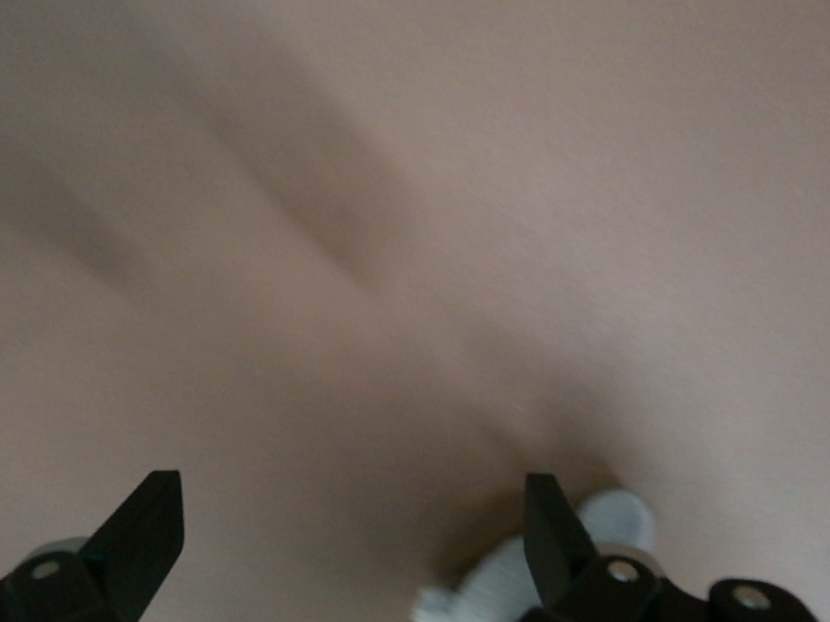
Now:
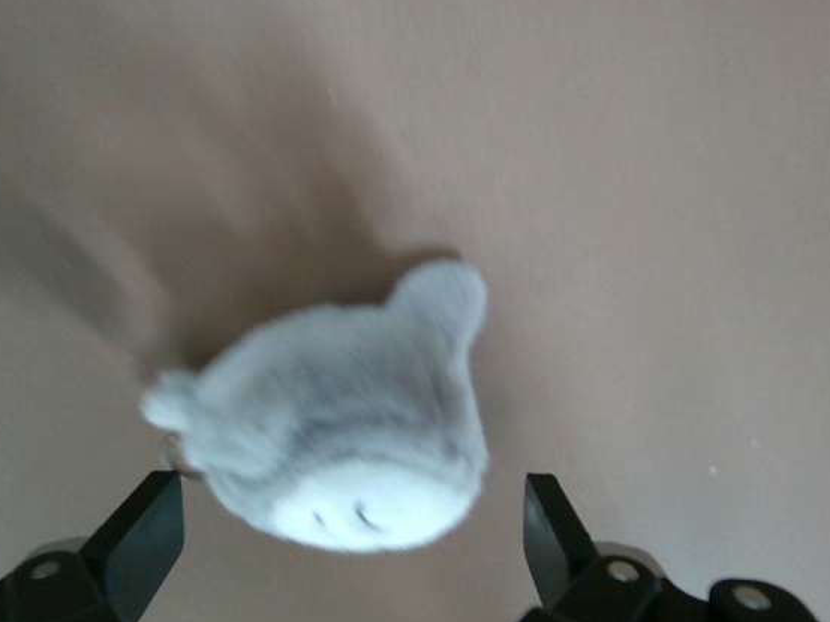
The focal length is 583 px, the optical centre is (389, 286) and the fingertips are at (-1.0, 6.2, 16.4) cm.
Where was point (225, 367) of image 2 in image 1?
[469, 594]
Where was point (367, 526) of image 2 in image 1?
out of view
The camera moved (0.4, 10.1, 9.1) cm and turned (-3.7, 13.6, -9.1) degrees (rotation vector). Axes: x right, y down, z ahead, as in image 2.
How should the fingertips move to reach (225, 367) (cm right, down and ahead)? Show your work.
Match in image 1: (469, 594)
Lens distortion: small
Without the rotation = (469, 594) rotated by (3.7, -13.6, 9.1) degrees = (285, 546)
Parallax in y = 546 - 367 = 179 px
Pixels from centre = 546 - 286 = 260 px
Depth = (focal length * move down - pixels from centre * move ahead) / parallax = (583 * 10.1 - 260 * 9.1) / 179 = (5888.3 - 2366) / 179 = 3522.3 / 179 = 19.7 cm
Right of the camera = (x - centre x) * depth / focal length = (225 - 389) * 19.7 / 583 = -5.5 cm
Down from the camera = (y - centre y) * depth / focal length = (367 - 286) * 19.7 / 583 = 2.7 cm
From the fingertips = (right, down, depth) - fingertips = (-5.5, 2.7, 19.7) - (-1.0, 6.2, 16.4) = (-4.5, -3.5, 3.3) cm
If I closed now, would that point be between the fingertips? no
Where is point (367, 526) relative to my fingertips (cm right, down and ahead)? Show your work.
Match in image 1: out of view, so can't triangulate
Depth ≈ 19.3 cm
Right of the camera = (x - centre x) * depth / focal length = (367 - 389) * 19.3 / 583 = -0.7 cm
Down from the camera = (y - centre y) * depth / focal length = (526 - 286) * 19.3 / 583 = 7.9 cm
From the fingertips = (right, down, depth) - fingertips = (-0.7, 7.9, 19.3) - (-1.0, 6.2, 16.4) = (0.3, 1.7, 2.9) cm
If I closed now, would that point be between the fingertips? no
